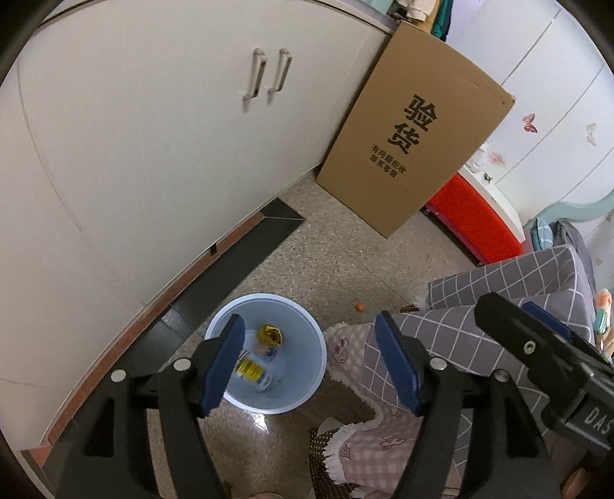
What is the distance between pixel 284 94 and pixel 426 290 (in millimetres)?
528

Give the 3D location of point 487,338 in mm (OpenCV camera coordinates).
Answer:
(195, 89, 193)

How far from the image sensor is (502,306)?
7.6 cm

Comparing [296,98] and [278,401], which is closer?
[278,401]

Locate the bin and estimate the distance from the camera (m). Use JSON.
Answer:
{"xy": [311, 326], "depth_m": 0.486}

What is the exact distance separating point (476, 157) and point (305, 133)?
94.7 cm

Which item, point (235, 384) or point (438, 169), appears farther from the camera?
point (438, 169)

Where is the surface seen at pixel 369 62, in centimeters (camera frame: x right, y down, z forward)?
(20.0, -64.4, 56.8)

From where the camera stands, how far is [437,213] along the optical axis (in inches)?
46.62

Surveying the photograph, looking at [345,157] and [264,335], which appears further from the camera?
[345,157]

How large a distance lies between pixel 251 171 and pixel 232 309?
357 millimetres

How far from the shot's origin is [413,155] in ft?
2.416

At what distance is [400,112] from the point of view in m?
0.652

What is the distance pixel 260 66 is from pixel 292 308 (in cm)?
46.5

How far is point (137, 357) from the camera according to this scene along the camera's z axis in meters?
0.525

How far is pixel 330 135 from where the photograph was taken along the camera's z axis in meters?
0.861

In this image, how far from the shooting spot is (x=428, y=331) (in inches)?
10.85

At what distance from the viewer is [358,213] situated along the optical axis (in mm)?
1051
